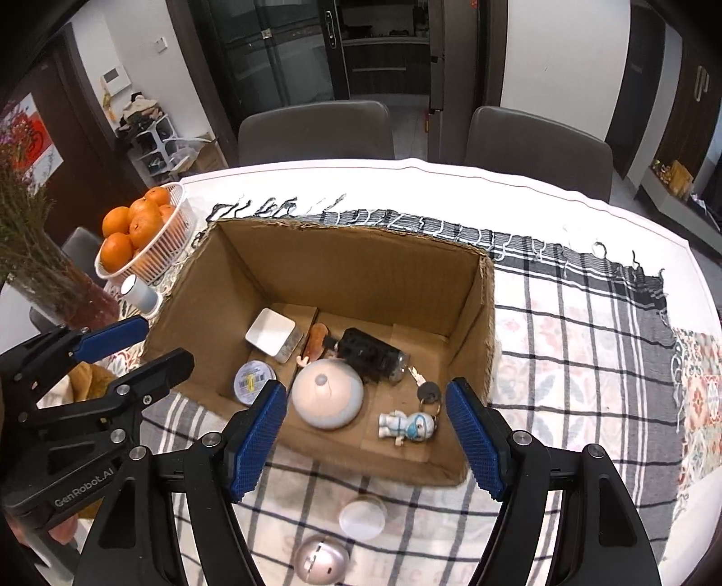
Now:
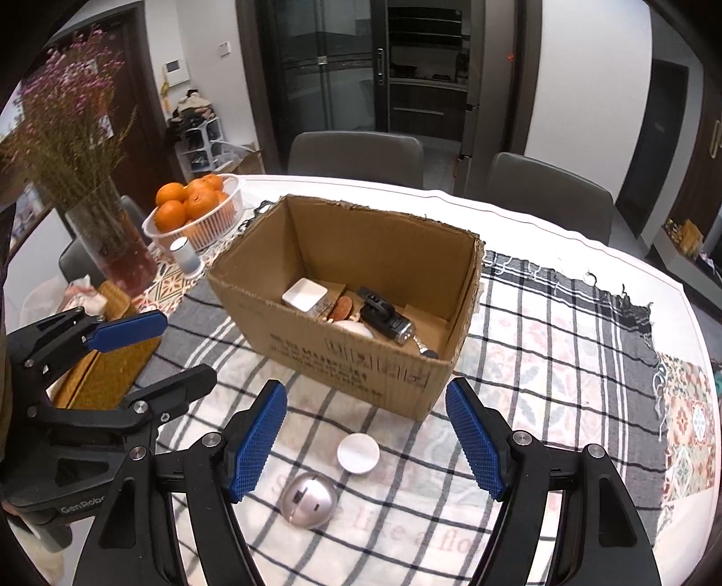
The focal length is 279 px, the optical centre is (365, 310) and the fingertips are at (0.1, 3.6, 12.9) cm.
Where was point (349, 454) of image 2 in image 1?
[353, 523]
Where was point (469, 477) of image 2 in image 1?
[483, 514]
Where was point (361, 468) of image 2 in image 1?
[368, 536]
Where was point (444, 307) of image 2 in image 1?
[441, 323]
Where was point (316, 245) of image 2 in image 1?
[271, 270]
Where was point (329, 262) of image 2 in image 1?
[292, 286]
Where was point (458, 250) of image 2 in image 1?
[456, 269]
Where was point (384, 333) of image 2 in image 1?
[372, 374]
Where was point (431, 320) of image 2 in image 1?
[427, 340]
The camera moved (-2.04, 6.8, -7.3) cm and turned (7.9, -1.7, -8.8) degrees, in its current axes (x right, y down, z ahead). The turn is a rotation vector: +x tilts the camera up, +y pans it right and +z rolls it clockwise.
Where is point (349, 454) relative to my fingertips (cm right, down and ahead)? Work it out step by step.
Same point in image 1: (353, 523)
Lens distortion: too large to triangulate
Depth ≈ 23.3 cm
Right of the camera ≈ -1.4 cm
Down from the camera ≈ 13.3 cm
From the fingertips = (right, down, depth) - fingertips = (-1.4, 13.3, 23.3) - (0.1, 3.6, 12.9) = (-1.5, 9.7, 10.4) cm
Between the fingers? no
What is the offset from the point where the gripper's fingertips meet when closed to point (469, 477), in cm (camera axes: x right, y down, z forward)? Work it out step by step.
Same point in image 1: (483, 514)
Lens distortion: too large to triangulate
Depth ≈ 24.2 cm
Right of the camera ≈ 11.0 cm
Down from the camera ≈ 17.7 cm
From the fingertips = (right, down, depth) - fingertips = (11.0, 17.7, 24.2) - (0.1, 3.6, 12.9) = (10.9, 14.1, 11.3) cm
Between the fingers? no
